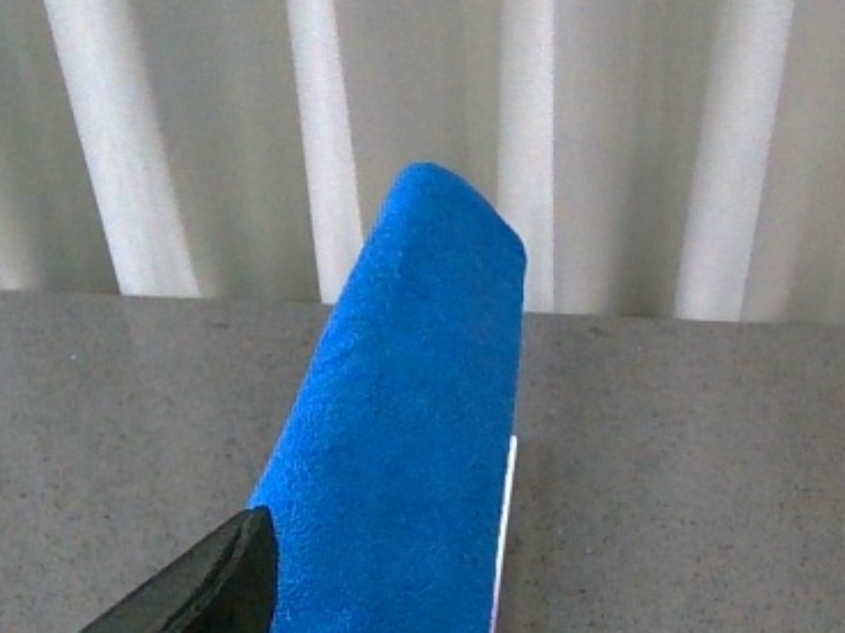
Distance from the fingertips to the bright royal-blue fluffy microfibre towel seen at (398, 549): 20 centimetres.
